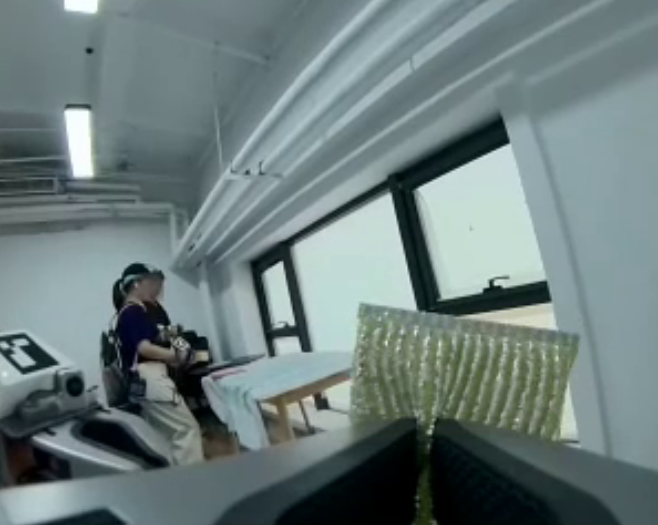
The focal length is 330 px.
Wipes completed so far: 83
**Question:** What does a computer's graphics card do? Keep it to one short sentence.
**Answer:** It renders the images shown on the screen.

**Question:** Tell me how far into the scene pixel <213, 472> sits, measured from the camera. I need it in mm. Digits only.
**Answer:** 74

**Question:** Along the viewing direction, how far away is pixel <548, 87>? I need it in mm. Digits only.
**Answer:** 1014

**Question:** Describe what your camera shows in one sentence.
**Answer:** My gripper is holding a shiny, ridged yellow-green pad in a room with windows and ceiling pipes, while someone in a dark cap stands near a table draped with a light cloth.

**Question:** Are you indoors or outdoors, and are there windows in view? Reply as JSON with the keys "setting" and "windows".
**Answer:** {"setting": "indoors", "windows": true}

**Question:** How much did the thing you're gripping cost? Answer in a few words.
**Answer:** Can't tell from the photo.

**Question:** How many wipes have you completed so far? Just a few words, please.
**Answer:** 83 wipes

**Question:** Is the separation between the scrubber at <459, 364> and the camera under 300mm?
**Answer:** Yes

